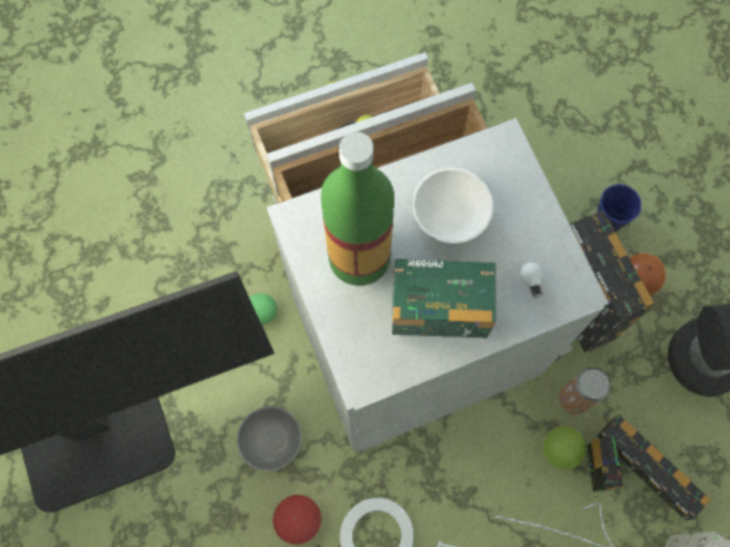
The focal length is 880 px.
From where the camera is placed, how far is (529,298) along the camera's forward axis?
105.4 centimetres

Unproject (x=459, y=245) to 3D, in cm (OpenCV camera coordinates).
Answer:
(11.7, -3.5, 107.6)

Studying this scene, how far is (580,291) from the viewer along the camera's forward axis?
41.60 inches

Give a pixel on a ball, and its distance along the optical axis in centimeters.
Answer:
[265, 307], 143.6 centimeters

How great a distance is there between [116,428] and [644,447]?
839mm

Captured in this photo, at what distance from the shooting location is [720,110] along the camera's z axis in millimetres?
1602

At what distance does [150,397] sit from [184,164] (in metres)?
0.47

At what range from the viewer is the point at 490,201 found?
106.1cm

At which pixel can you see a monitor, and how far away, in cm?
(37, 407), 113.4 cm

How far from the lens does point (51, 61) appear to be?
5.360 ft

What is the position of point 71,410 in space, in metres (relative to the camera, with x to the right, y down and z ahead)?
(-0.391, 0.183, 1.202)

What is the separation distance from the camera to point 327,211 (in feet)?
2.90

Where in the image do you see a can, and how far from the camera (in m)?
[584, 390], 1.307 m

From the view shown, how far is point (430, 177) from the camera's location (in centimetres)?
107.5

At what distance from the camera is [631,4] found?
167.4 cm
